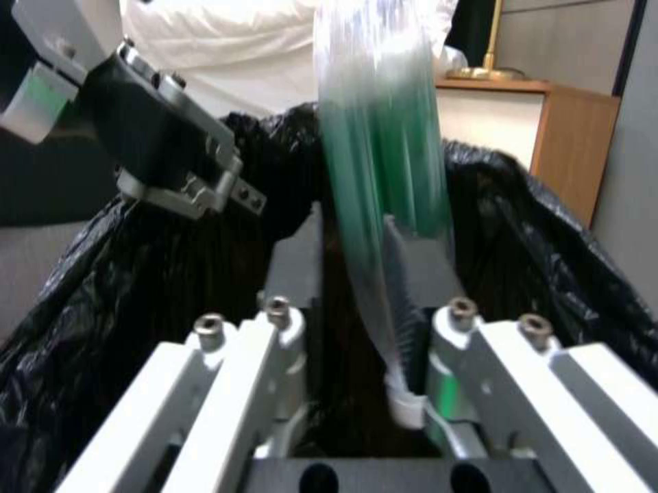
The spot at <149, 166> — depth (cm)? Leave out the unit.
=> 15.6
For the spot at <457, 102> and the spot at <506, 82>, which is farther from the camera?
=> spot at <457, 102>
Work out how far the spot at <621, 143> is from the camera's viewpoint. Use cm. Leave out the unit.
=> 85.2
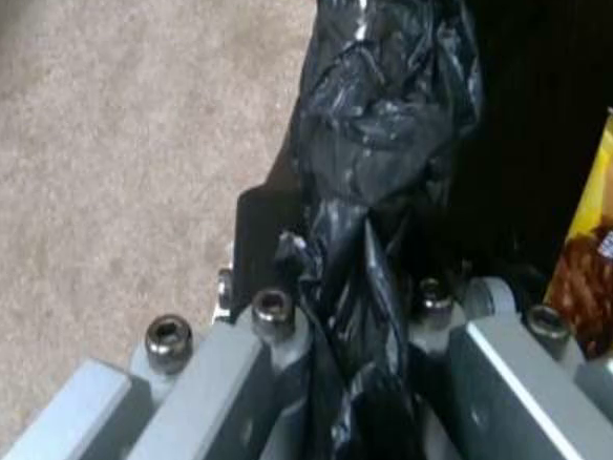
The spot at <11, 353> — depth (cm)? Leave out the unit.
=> 46.9
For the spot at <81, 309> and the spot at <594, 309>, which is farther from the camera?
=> spot at <81, 309>
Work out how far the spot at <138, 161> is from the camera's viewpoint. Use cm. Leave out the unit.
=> 54.2
